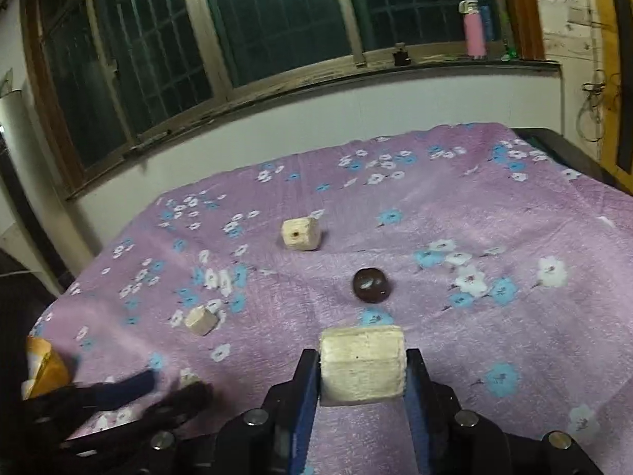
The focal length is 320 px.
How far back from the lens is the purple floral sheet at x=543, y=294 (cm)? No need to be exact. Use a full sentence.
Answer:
The distance between the lens and the purple floral sheet at x=543, y=294 is 20 cm.
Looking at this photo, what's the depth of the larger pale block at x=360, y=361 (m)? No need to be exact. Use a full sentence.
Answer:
Relative to the camera, the larger pale block at x=360, y=361 sits at a depth of 0.11 m.
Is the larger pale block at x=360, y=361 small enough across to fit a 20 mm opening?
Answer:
nope
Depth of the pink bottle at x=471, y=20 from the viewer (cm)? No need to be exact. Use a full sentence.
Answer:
The camera sees the pink bottle at x=471, y=20 at a depth of 79 cm.
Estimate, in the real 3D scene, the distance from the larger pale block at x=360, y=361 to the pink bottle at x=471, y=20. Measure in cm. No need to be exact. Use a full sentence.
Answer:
The distance separating the larger pale block at x=360, y=361 and the pink bottle at x=471, y=20 is roughly 123 cm.
